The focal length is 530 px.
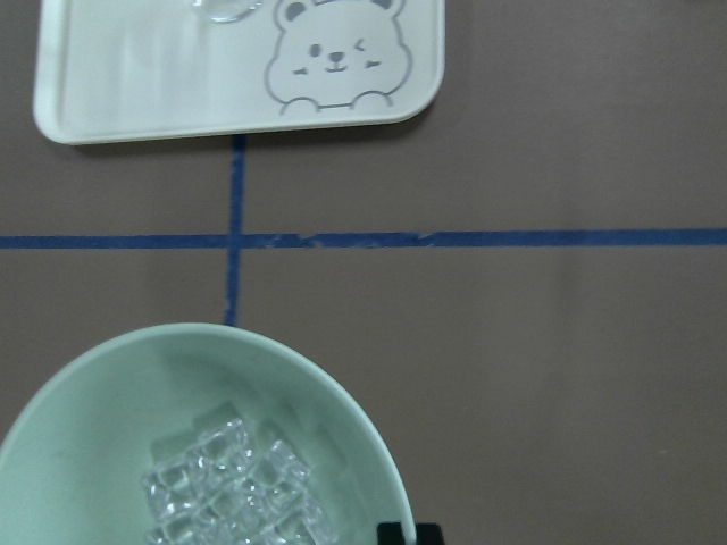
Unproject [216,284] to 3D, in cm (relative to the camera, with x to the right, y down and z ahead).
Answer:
(-10.5, 1.0, 37.2)

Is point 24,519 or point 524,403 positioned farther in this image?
point 524,403

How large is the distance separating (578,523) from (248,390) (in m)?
0.232

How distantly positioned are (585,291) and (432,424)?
0.413 feet

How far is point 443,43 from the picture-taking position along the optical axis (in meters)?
0.348

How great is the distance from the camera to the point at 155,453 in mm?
197

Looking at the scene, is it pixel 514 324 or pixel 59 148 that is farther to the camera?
pixel 59 148

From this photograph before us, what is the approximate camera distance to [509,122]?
33.8 cm

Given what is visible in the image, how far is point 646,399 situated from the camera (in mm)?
309

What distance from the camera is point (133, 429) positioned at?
0.637 ft

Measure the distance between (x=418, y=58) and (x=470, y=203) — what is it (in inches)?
4.09

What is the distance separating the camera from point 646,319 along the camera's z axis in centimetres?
31.3

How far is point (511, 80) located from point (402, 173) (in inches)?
3.60

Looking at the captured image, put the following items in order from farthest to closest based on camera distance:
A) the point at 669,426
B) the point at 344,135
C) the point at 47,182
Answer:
the point at 47,182 → the point at 344,135 → the point at 669,426

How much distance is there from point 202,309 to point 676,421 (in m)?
0.310

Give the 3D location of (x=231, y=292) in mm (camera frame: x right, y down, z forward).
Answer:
(-94, 15, 369)

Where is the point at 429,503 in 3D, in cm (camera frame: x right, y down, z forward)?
(4.1, 14.7, 33.1)

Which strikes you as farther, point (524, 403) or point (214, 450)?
point (524, 403)

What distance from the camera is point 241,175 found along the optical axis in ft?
1.227

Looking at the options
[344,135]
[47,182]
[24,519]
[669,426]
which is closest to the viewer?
[24,519]

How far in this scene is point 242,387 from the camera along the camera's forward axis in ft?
0.646

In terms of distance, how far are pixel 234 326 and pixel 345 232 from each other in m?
0.102

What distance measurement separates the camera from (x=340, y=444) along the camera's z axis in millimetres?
201
